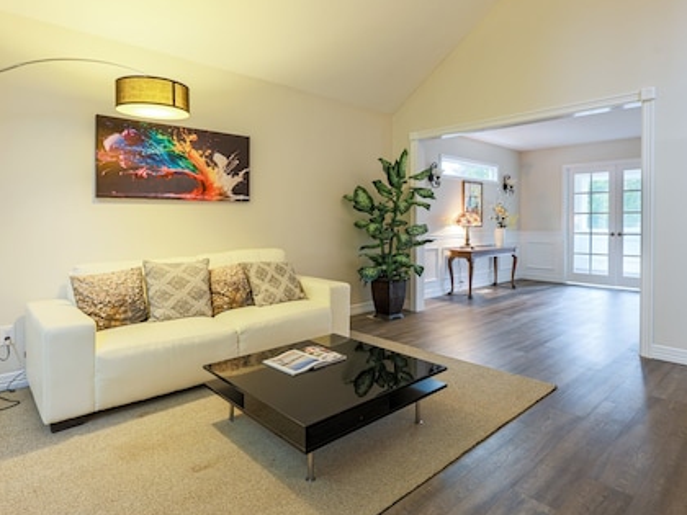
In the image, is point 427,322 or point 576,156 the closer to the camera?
point 427,322

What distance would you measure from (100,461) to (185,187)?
218cm

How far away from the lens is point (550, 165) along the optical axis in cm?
757

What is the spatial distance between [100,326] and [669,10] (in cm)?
482

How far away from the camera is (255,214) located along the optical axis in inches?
163

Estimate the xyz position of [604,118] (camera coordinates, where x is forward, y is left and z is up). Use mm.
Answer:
(5339, -3453, 1852)

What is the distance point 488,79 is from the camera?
4311 millimetres

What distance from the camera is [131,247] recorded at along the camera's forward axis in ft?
11.2

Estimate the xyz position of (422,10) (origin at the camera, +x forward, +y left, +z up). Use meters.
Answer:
(3.88, -0.77, 2.41)

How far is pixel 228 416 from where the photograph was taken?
8.47 ft

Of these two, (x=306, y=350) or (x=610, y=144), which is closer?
(x=306, y=350)

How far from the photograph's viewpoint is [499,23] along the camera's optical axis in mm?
4165

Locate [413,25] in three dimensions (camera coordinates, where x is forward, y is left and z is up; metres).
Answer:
(4.02, -0.70, 2.34)

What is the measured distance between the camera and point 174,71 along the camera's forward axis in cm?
349

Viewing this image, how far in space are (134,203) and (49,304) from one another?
1.00m

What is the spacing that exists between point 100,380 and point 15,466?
51 centimetres

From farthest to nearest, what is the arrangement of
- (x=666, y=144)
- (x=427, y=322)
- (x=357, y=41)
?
(x=427, y=322)
(x=357, y=41)
(x=666, y=144)

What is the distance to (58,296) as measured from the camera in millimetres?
3107

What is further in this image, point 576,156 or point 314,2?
point 576,156

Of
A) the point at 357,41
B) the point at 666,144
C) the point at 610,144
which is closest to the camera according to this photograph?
the point at 666,144

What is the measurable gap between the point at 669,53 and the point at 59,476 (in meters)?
4.80

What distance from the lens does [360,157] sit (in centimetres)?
501

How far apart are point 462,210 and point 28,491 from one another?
240 inches
